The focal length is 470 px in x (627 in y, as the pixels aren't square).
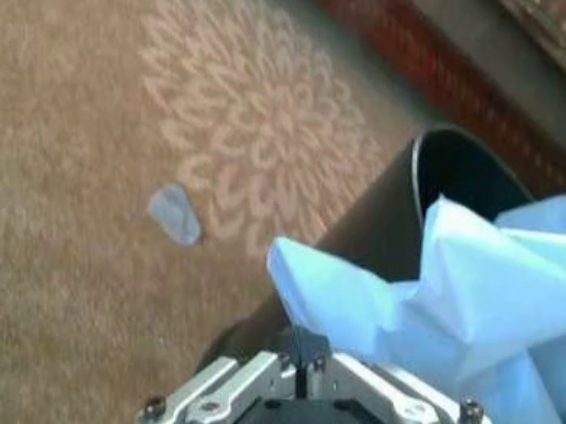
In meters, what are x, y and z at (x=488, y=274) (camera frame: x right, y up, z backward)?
(0.078, -0.018, -0.182)

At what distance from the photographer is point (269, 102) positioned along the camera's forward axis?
0.681 m

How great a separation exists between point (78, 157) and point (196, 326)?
16.6cm

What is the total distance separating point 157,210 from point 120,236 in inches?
1.90

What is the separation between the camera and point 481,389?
19.0cm

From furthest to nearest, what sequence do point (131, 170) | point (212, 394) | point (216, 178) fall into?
point (216, 178) → point (131, 170) → point (212, 394)

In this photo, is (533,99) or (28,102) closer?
(28,102)

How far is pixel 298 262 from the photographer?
200mm

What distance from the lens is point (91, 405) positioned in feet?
1.184

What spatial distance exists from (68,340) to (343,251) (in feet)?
0.742

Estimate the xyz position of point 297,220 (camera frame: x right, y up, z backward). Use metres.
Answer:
(0.018, -0.008, -0.612)

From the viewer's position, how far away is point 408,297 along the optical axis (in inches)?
7.40

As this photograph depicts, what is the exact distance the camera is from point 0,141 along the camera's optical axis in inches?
15.94

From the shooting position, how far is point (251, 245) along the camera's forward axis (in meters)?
0.537

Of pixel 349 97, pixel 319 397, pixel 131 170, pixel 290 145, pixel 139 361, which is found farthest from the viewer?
pixel 349 97

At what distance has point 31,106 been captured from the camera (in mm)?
437

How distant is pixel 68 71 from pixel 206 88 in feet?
0.576

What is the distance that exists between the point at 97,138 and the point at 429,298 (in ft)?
1.260

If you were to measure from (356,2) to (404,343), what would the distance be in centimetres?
63.1

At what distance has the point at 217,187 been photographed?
0.544 m

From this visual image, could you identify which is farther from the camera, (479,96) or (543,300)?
(479,96)

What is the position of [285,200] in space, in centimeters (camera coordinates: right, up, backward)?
(0.3, 1.2, -61.3)

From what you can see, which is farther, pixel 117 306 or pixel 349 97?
pixel 349 97
